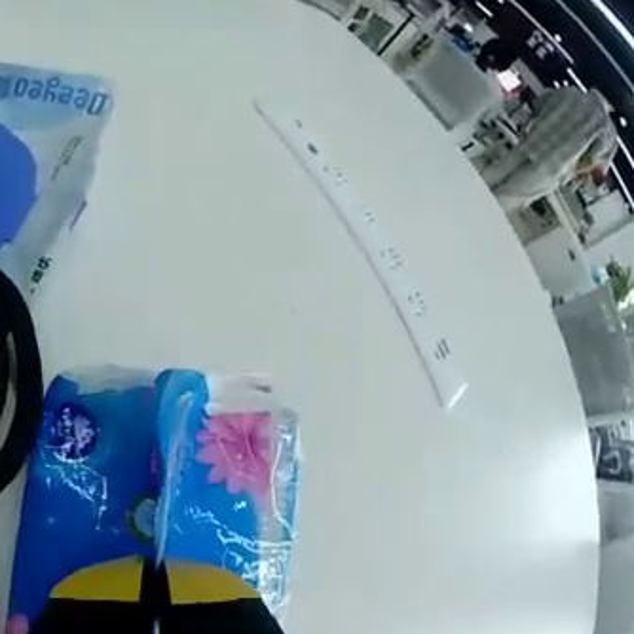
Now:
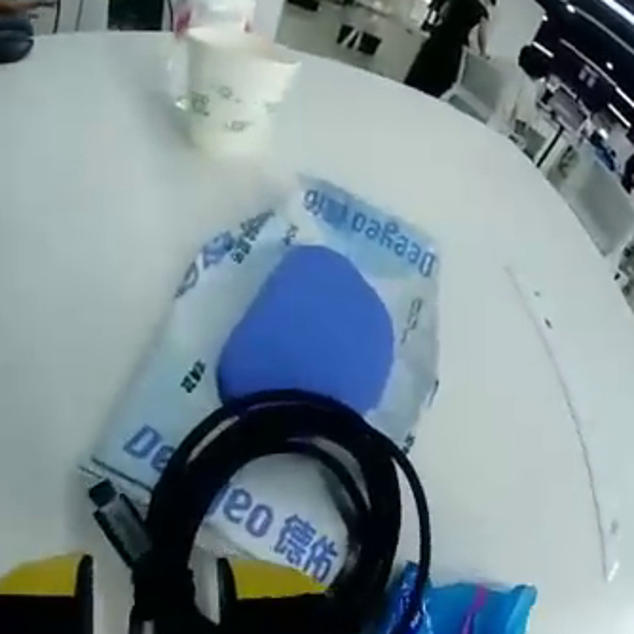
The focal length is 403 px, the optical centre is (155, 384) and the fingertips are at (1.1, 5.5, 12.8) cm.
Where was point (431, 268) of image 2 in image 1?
[102, 107]
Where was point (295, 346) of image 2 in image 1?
out of view
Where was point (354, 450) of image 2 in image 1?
out of view
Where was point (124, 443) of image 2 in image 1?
out of view
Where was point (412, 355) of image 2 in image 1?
[61, 188]
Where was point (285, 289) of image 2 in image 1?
out of view
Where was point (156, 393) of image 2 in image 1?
out of view
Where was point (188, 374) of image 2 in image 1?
out of view
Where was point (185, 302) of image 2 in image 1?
out of view
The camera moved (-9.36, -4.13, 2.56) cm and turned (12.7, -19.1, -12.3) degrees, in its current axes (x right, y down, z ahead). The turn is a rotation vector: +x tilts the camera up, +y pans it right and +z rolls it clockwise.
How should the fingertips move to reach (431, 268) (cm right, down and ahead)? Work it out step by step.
In image 1: (102, 107)
Lens distortion: too large to triangulate
Estimated depth ≈ 18.7 cm
Right of the camera ≈ 16.1 cm
Down from the camera ≈ -6.8 cm
From the fingertips = (right, down, depth) − fingertips = (16.1, -6.8, 18.7) − (1.1, 5.5, 12.8) = (15.0, -12.3, 5.9) cm
Between the fingers? no
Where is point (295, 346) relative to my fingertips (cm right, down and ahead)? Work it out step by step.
In image 1: out of view, so can't triangulate
Estimated depth ≈ 16.3 cm
Right of the camera ≈ 5.9 cm
Down from the camera ≈ -1.6 cm
From the fingertips = (right, down, depth) − fingertips = (5.9, -1.6, 16.3) − (1.1, 5.5, 12.8) = (4.8, -7.1, 3.5) cm
Between the fingers? no
